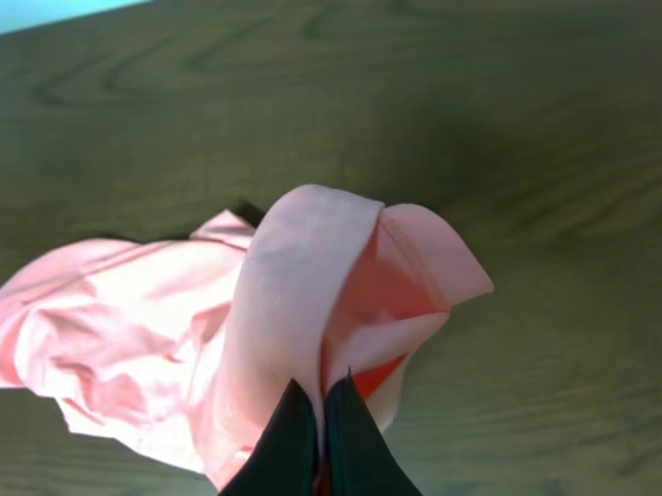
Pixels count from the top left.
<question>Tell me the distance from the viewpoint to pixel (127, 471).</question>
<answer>Looks like 37.7 centimeters.</answer>
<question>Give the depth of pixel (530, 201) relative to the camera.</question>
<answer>About 38.0 centimeters.</answer>
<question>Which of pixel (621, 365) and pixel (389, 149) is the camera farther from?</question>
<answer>Farther: pixel (389, 149)</answer>
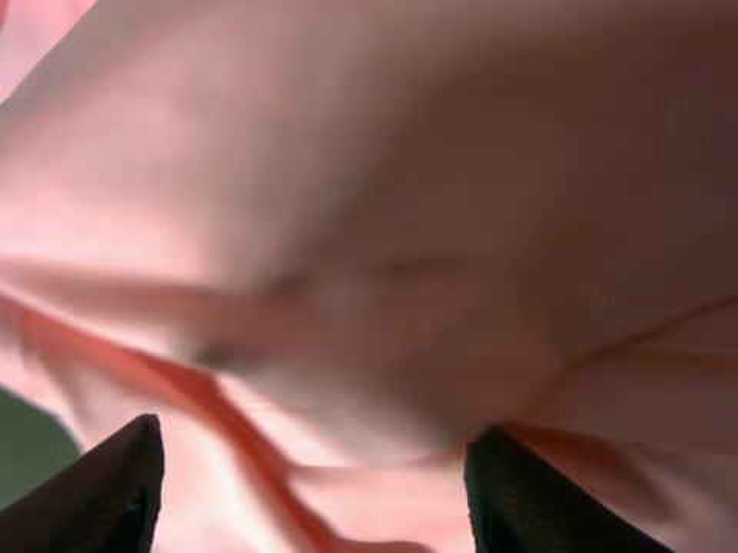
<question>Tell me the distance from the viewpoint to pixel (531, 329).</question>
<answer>Looks like 10.2 centimeters.</answer>
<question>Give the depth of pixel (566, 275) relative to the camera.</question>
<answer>About 10.0 centimeters.</answer>
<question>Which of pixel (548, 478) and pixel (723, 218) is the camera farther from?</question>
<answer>Farther: pixel (723, 218)</answer>
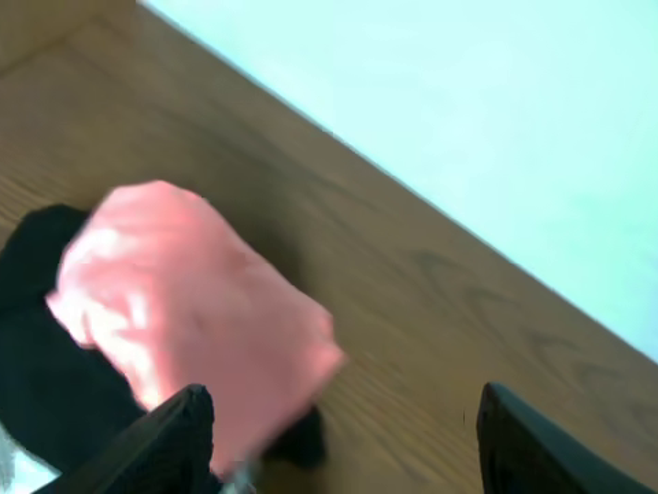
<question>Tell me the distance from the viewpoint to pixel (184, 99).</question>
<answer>Looks like 56.8 centimeters.</answer>
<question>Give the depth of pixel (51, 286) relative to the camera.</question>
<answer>About 34.3 centimeters.</answer>
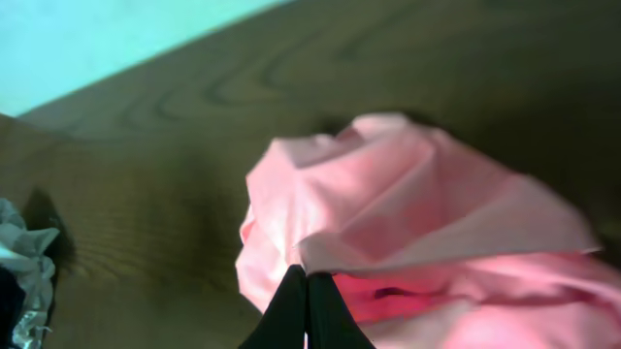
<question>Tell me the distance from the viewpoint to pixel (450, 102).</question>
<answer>Looks like 26.3 centimeters.</answer>
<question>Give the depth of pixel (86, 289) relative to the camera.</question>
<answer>About 45.3 centimeters.</answer>
